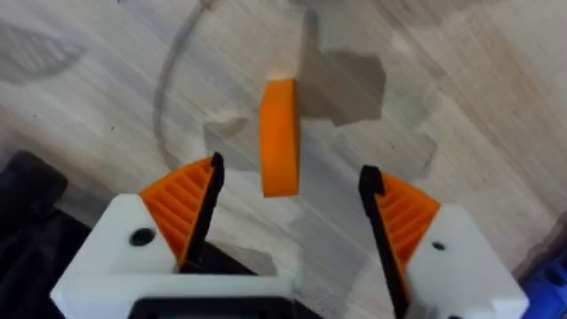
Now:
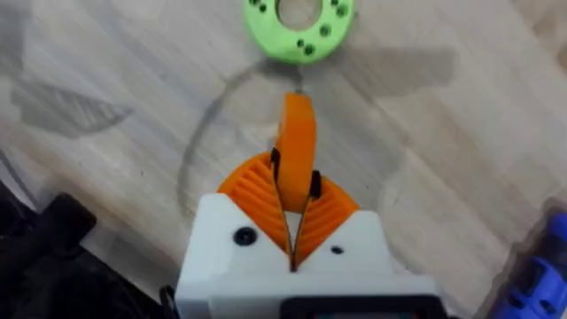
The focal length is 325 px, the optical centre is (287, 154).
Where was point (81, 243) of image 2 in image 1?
[56, 204]
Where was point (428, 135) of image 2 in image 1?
[479, 81]
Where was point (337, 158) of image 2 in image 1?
[356, 111]
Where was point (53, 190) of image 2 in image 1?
[10, 147]
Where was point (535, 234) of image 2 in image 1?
out of view
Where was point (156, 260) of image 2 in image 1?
hidden
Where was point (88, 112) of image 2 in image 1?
[31, 50]
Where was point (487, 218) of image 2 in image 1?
[537, 184]
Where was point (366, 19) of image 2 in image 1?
out of view
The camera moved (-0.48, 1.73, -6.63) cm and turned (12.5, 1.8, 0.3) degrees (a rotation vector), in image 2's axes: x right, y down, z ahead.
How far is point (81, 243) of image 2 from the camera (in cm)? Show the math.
Match in image 1: (56, 204)
Lens distortion: small
Corrected for the turn = (56, 204) rotated by (-12.5, -1.8, -0.3) degrees = (26, 284)
Parallax in x = 26 − 81 = -55 px
Pixels from centre = 26 − 287 = -261 px
Depth = (focal length × move right − pixels from centre × move ahead) ÷ parallax = (325 × (-0.48) − (-261) × (-6.63)) ÷ (-55) = (-156 − 1730.43) ÷ (-55) = -1886.43 ÷ (-55) = 34.3 cm
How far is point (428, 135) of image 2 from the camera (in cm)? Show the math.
Match in image 1: (479, 81)
Lens distortion: small
Corrected for the turn = (479, 81) rotated by (-12.5, -1.8, -0.3) degrees = (461, 153)
Parallax in x = 461 − 428 = 33 px
Pixels from centre = 461 − 287 = 174 px
Depth = (focal length × move right − pixels from centre × move ahead) ÷ parallax = (325 × (-0.48) − 174 × (-6.63)) ÷ 33 = (-156 − (-1153.62)) ÷ 33 = 997.62 ÷ 33 = 30.2 cm
